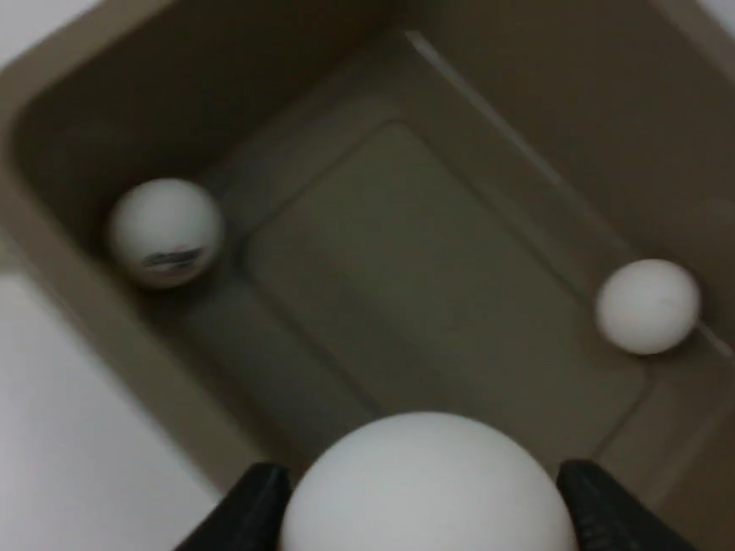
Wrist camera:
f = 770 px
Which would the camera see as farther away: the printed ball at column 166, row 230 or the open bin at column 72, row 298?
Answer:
the printed ball
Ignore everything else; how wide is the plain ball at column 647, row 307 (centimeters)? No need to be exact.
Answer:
approx. 4 cm
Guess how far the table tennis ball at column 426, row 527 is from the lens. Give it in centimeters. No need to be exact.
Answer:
approx. 10 cm
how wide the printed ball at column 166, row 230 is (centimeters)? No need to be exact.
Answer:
approx. 4 cm
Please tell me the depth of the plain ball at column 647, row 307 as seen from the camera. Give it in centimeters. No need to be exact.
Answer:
approx. 31 cm
